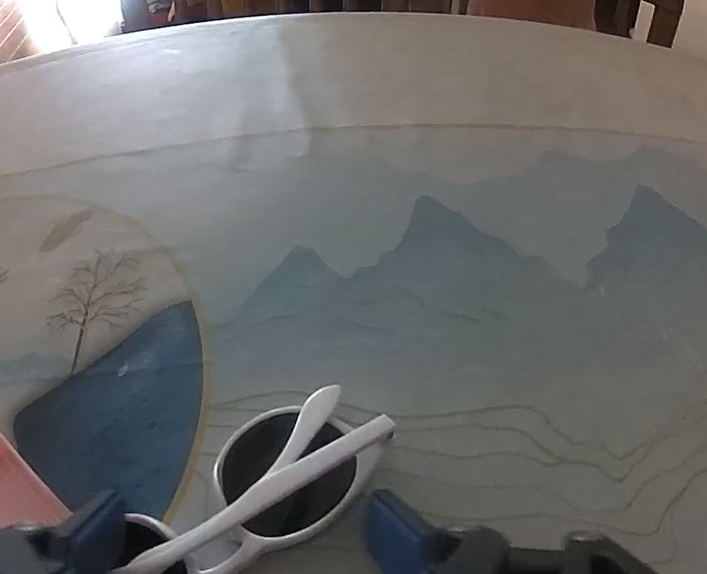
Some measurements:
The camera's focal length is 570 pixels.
pixel column 213, row 335 depth estimate: 20.3cm
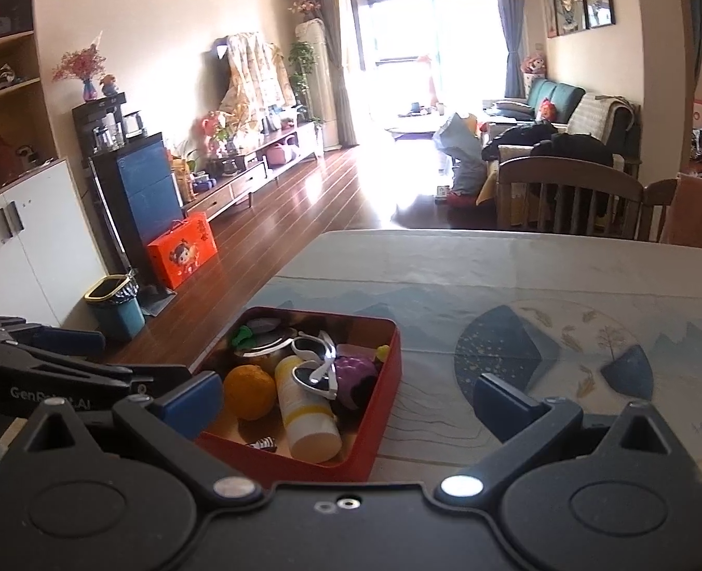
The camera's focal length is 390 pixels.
pixel column 256, row 334 depth estimate: 43.0cm
